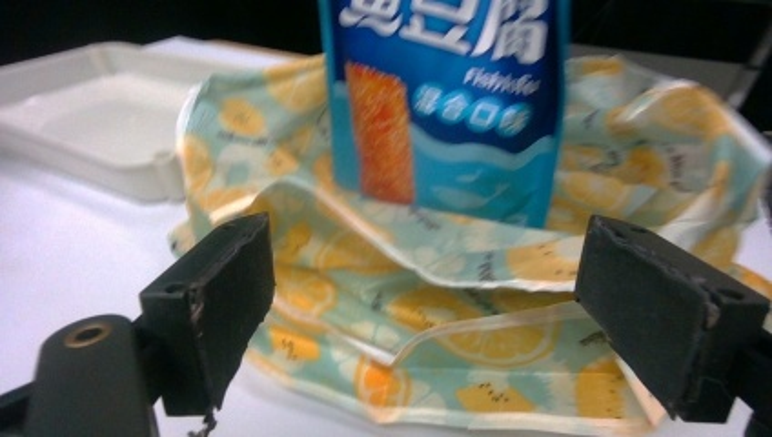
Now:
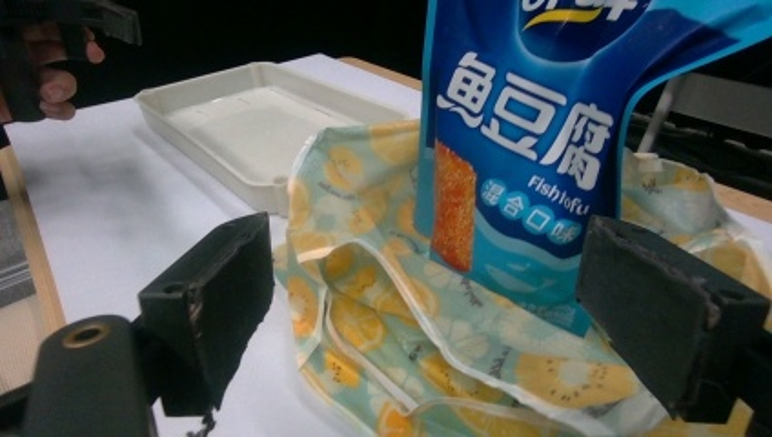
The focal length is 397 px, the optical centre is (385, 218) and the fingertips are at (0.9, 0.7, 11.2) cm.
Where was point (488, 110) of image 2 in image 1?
[406, 7]
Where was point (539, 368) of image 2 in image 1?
[533, 256]
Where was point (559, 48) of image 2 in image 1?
out of view
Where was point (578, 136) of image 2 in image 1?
[511, 10]
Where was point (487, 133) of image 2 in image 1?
[408, 36]
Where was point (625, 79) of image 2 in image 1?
out of view
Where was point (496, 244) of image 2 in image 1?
[439, 159]
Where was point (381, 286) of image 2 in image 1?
[319, 240]
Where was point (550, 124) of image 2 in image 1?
[477, 7]
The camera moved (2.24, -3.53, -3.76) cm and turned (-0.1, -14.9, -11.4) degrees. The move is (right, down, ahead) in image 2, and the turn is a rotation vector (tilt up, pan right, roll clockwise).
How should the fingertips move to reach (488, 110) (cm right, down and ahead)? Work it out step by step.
Same point in image 1: (406, 7)
Lens distortion: small
Without the rotation = (406, 7) rotated by (0.1, 14.9, 11.4) degrees = (558, 12)
Disparity in y = 12 - 110 = -98 px
Pixels from centre = 12 - 218 = -206 px
Depth = (focal length * move down - pixels from centre * move ahead) / disparity = (397 * (-3.53) - (-206) * (-3.76)) / (-98) = (-1401.41 - 774.56) / (-98) = -2175.97 / (-98) = 22.2 cm
Right of the camera = (x - centre x) * depth / focal length = (488 - 385) * 22.2 / 397 = 5.8 cm
Down from the camera = (y - centre y) * depth / focal length = (110 - 218) * 22.2 / 397 = -6.0 cm
Offset = (right, down, depth) - fingertips = (5.8, -6.0, 22.2) - (0.9, 0.7, 11.2) = (4.9, -6.7, 11.0) cm
If I closed now, would that point be between the fingertips? no
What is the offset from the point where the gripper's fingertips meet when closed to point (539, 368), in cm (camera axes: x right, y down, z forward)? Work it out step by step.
Same point in image 1: (533, 256)
Lens distortion: small
Without the rotation = (533, 256) rotated by (0.1, 14.9, 11.4) degrees = (653, 305)
Disparity in x = 653 - 539 = 114 px
Pixels from centre = 653 - 385 = 268 px
Depth = (focal length * move right - pixels from centre * move ahead) / disparity = (397 * 2.24 - 268 * (-3.76)) / 114 = (889.28 - (-1007.68)) / 114 = 1896.96 / 114 = 16.6 cm
Right of the camera = (x - centre x) * depth / focal length = (539 - 385) * 16.6 / 397 = 6.4 cm
Down from the camera = (y - centre y) * depth / focal length = (368 - 218) * 16.6 / 397 = 6.3 cm
Offset = (right, down, depth) - fingertips = (6.4, 6.3, 16.6) - (0.9, 0.7, 11.2) = (5.5, 5.6, 5.4) cm
If I closed now, would that point be between the fingertips? no
